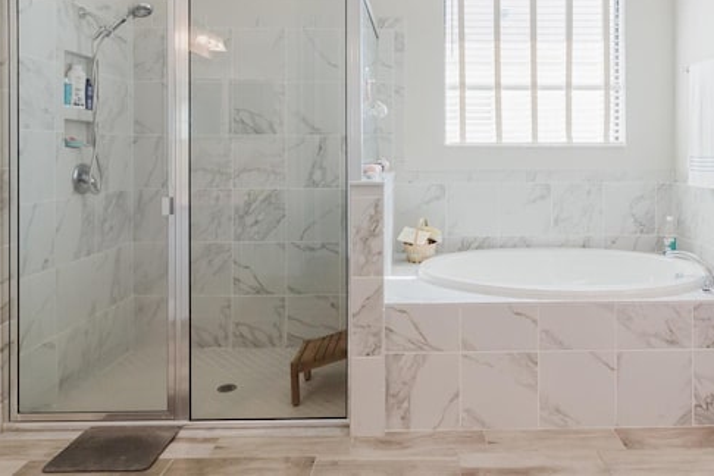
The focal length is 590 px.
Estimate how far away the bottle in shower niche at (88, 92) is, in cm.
247.1
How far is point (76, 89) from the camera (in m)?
2.467
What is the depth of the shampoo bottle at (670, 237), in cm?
344.1
